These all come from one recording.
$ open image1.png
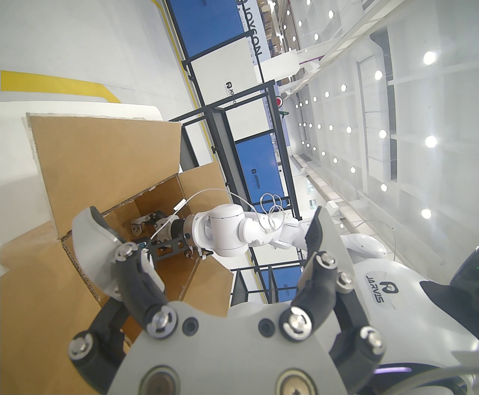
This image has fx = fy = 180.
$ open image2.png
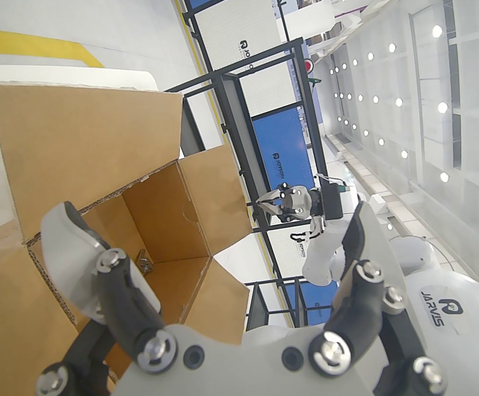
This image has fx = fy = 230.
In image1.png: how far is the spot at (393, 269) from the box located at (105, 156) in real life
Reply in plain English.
Roughly 611 mm in a straight line.
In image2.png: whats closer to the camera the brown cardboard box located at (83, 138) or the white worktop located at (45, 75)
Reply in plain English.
That would be the brown cardboard box.
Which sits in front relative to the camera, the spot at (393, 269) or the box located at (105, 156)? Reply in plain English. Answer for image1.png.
The box located at (105, 156), it seems.
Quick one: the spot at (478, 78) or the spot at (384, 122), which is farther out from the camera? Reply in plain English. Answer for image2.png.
The more distant is the spot at (384, 122).
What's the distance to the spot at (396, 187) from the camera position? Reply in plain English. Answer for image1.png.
Looks like 4146 mm.
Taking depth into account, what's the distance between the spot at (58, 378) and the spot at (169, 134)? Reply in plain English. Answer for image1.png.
Roughly 369 mm.
